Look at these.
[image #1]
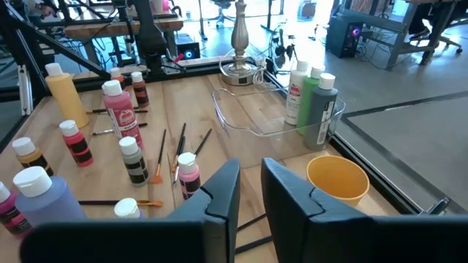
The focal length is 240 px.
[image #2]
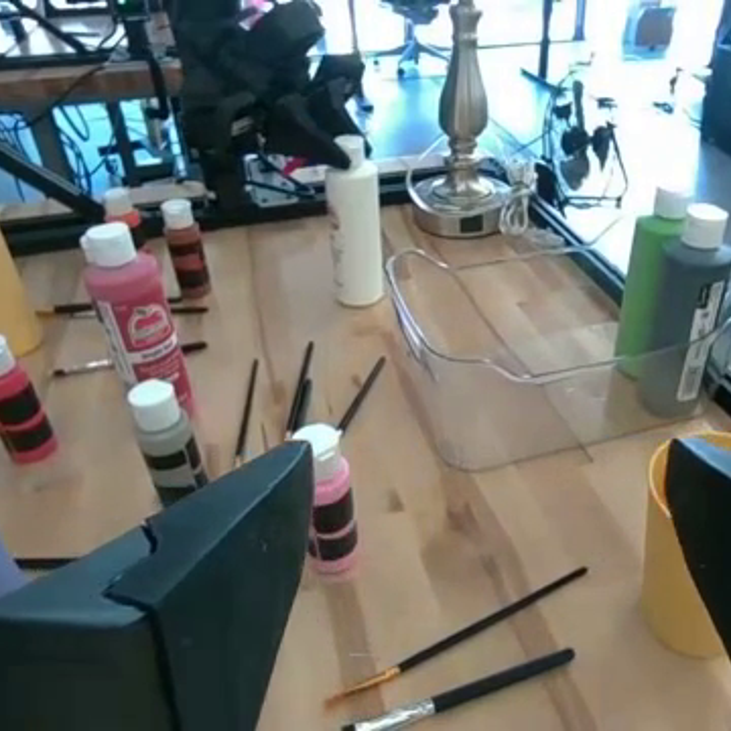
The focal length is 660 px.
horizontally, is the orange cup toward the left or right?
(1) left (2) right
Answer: (2)
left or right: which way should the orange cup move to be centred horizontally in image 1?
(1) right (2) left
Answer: (2)
